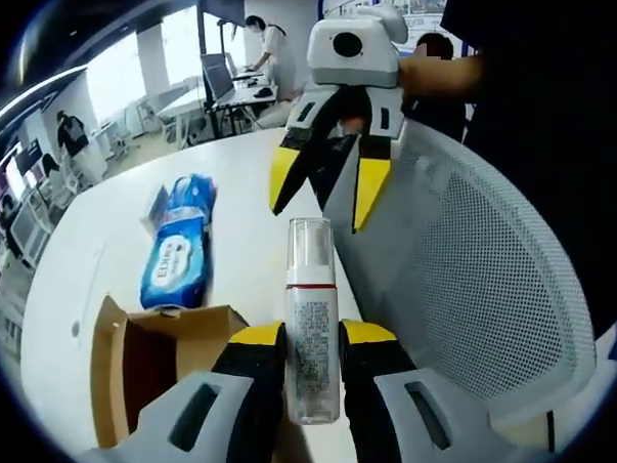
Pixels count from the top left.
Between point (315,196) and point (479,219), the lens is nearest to point (479,219).
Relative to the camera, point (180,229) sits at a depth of 14.2 in.
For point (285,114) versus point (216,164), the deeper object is point (285,114).
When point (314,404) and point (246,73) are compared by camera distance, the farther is point (246,73).
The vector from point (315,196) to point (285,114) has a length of 60.6 in.
